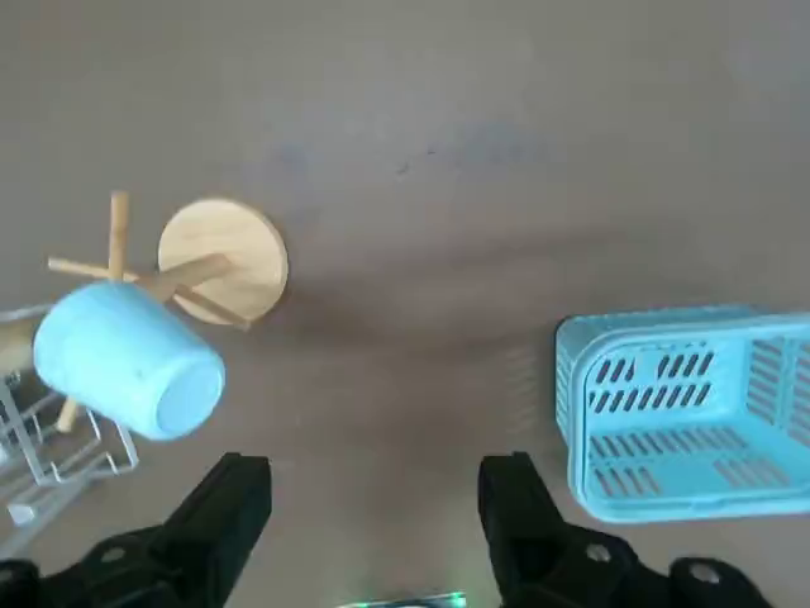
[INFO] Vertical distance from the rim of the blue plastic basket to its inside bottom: 0.147 m
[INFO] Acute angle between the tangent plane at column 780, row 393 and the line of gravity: 2 deg
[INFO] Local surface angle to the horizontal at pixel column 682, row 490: 90 deg
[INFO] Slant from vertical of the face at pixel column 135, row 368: 54 deg
